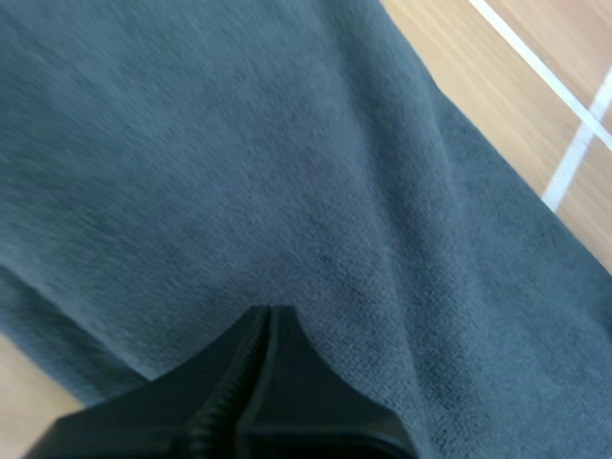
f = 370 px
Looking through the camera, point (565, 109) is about 25 cm away.
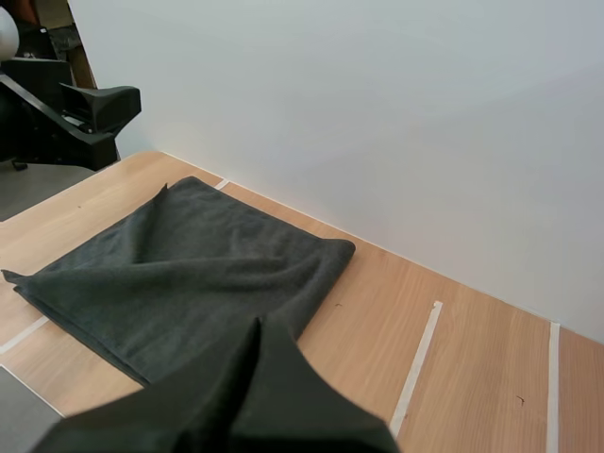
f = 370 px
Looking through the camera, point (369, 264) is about 60 cm away.
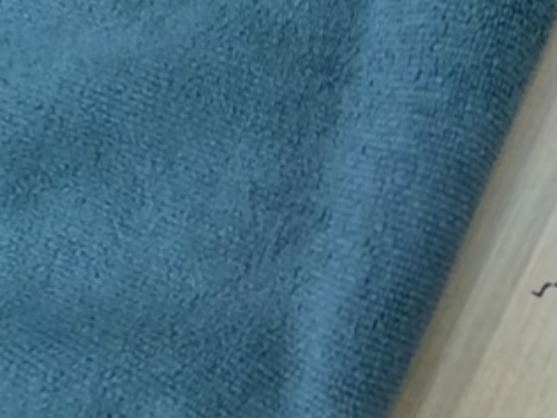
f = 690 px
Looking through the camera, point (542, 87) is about 17 cm away.
